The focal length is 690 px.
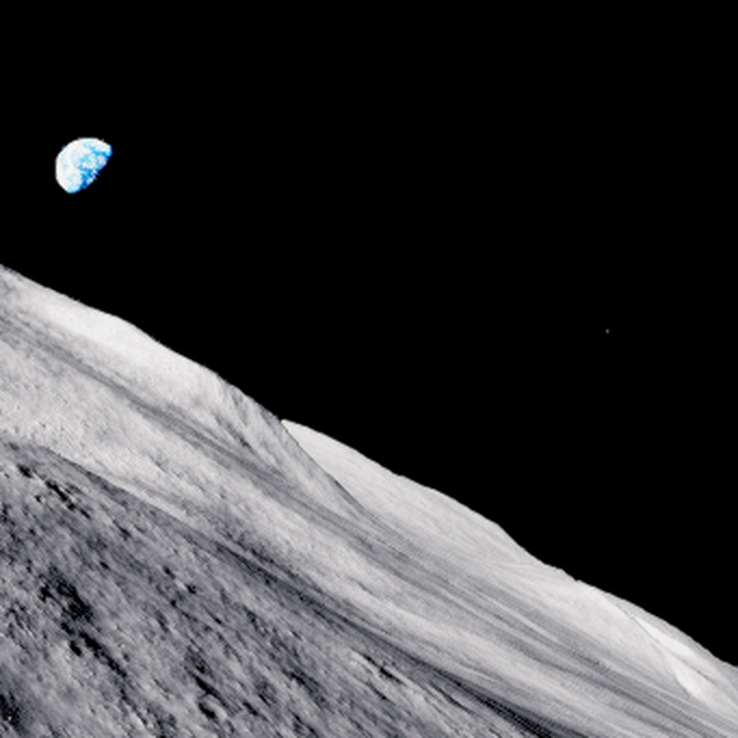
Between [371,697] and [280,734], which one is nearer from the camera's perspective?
[280,734]

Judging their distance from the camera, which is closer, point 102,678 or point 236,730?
point 102,678

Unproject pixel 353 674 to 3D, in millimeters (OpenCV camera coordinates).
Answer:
(-400, 7443, 16129)

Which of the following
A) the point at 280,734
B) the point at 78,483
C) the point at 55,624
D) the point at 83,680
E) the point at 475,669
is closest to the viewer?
the point at 83,680

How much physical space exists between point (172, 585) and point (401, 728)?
18.9 ft

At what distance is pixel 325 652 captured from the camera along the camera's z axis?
16.7 metres

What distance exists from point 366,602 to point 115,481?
29433 millimetres

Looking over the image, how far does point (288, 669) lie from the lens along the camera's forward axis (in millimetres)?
13411

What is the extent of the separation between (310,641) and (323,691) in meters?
3.65

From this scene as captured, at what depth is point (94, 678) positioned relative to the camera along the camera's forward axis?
26.5 ft

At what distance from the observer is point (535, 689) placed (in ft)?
198

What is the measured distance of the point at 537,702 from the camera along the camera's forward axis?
54.1 metres

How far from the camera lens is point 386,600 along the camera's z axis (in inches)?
3104

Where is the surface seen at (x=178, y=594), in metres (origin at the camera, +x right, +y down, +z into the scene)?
(-4.19, 5.01, 14.26)

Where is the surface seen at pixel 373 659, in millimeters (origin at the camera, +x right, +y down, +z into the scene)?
(69, 8423, 19330)

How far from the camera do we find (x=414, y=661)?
25881 mm

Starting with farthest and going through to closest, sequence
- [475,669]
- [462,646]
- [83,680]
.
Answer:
1. [462,646]
2. [475,669]
3. [83,680]

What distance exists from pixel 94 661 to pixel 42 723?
2216mm

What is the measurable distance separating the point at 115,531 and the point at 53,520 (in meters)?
2.54

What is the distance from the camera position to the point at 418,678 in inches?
811

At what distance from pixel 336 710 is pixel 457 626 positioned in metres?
71.8

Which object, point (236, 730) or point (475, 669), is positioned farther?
point (475, 669)

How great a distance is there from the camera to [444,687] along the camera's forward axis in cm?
2196
